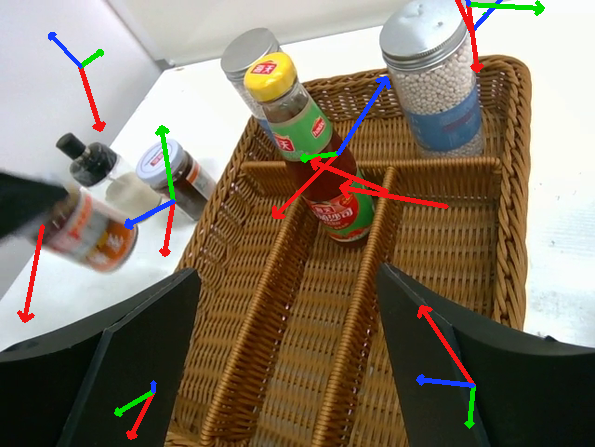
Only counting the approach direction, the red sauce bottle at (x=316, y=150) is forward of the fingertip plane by 4.9 inches.
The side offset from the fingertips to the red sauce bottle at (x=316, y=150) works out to 0.7 inches to the right.
